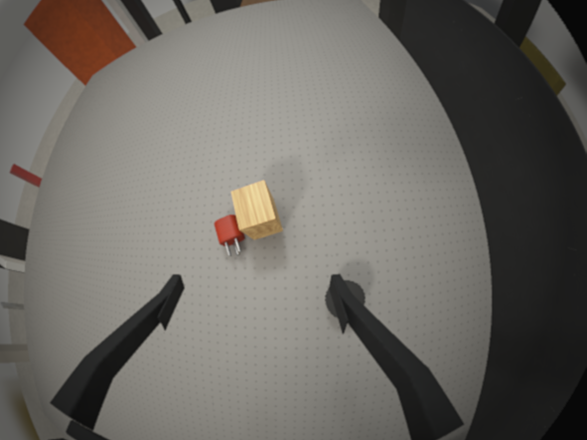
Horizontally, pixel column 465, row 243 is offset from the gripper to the right.
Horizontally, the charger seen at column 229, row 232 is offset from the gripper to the left.
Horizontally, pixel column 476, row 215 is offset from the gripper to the right.
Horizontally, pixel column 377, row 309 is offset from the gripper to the right.
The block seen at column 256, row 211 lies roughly 4.5 in from the fingertips.
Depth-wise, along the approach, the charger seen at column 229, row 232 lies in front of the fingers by 5.1 in.
